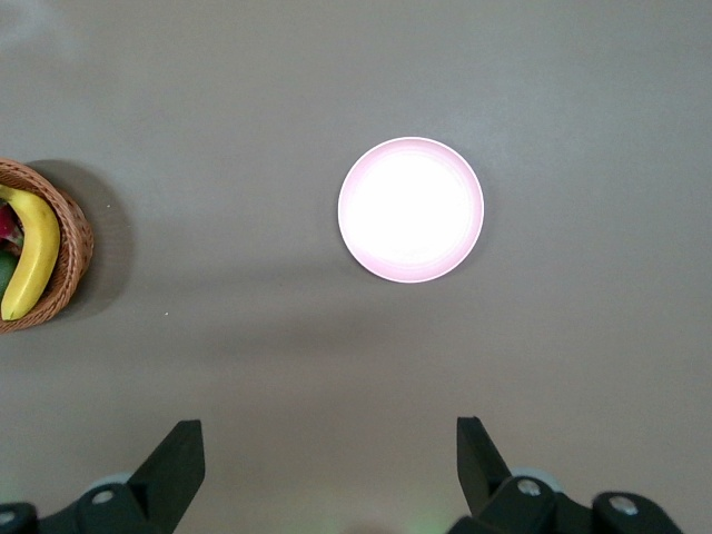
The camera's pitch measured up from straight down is 11 deg.
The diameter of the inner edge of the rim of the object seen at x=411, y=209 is 0.178 metres.
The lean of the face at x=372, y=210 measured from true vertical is 88 deg.
